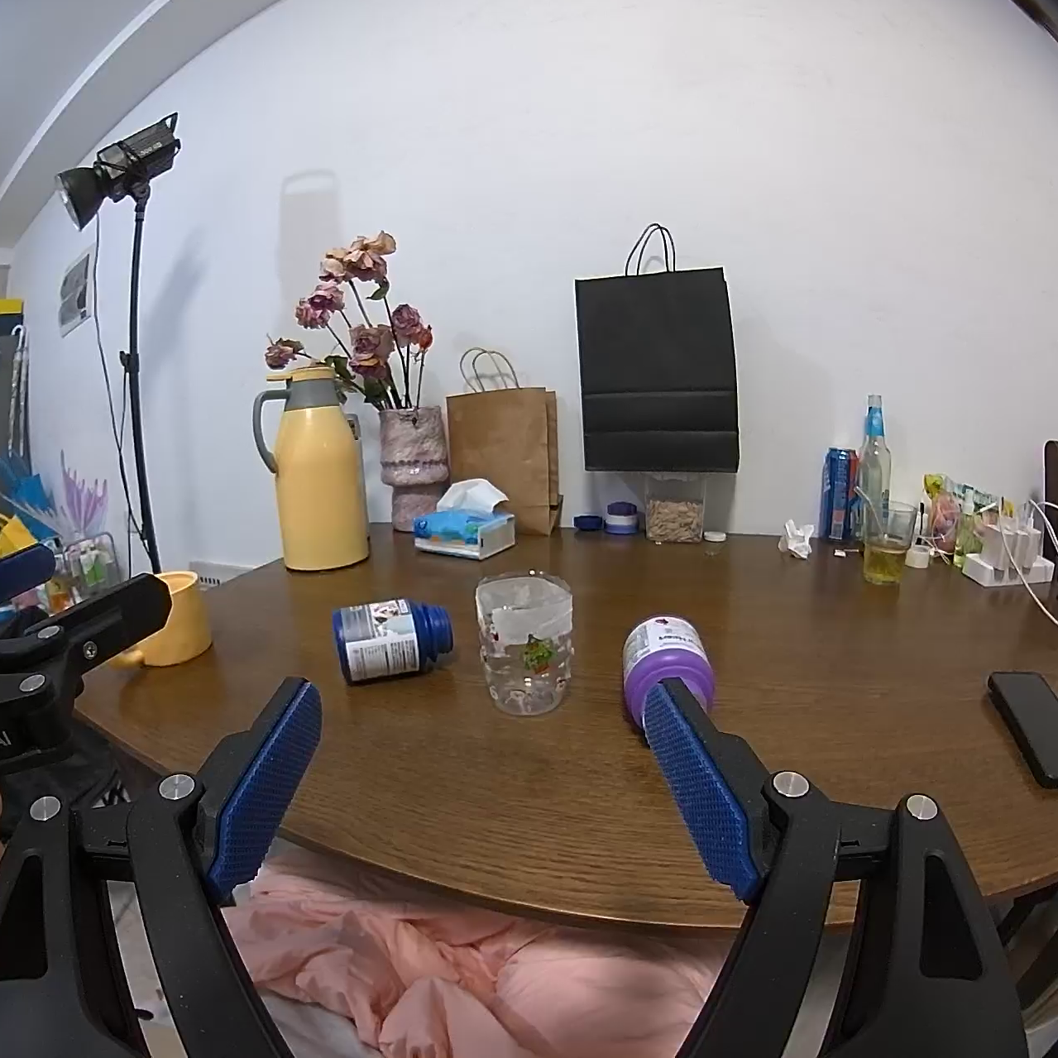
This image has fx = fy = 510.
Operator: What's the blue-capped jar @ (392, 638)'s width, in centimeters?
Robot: 6.2 centimetres.
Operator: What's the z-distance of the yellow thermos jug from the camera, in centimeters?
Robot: 70.7 centimetres.
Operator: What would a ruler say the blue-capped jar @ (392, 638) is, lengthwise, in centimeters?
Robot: 9.6 centimetres.
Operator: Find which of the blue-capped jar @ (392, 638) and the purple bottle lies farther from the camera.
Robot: The blue-capped jar.
